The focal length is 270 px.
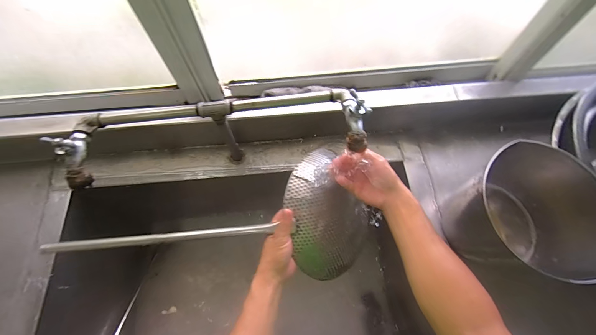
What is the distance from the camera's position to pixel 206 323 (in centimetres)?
81.3

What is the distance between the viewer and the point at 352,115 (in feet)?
1.523

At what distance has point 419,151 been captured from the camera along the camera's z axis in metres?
0.681

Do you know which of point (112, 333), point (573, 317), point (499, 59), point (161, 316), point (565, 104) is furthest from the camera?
point (573, 317)

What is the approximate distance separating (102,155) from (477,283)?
846 mm

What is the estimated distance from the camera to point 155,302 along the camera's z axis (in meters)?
0.845

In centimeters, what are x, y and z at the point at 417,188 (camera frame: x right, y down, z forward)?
(29.1, 5.1, 65.0)

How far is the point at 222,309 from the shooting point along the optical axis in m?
0.868

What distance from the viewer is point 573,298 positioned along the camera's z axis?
1313 mm

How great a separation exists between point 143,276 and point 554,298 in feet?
6.396

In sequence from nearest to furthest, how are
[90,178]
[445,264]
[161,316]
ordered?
[445,264] < [90,178] < [161,316]

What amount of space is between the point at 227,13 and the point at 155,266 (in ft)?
7.979

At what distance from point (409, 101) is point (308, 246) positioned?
1.422ft

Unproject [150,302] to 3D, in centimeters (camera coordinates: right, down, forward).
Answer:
(-46.2, 42.4, 83.6)

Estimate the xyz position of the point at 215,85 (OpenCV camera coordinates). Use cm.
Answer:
(-21.3, -21.3, 69.2)

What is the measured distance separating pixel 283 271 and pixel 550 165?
0.520 meters

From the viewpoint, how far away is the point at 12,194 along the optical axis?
65.4 centimetres

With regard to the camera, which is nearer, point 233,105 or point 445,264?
point 445,264

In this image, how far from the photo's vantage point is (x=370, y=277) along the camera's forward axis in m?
0.923

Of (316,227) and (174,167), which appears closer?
(316,227)

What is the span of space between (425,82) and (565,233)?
0.431m

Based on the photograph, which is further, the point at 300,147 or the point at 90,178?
the point at 300,147

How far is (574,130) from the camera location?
514 millimetres
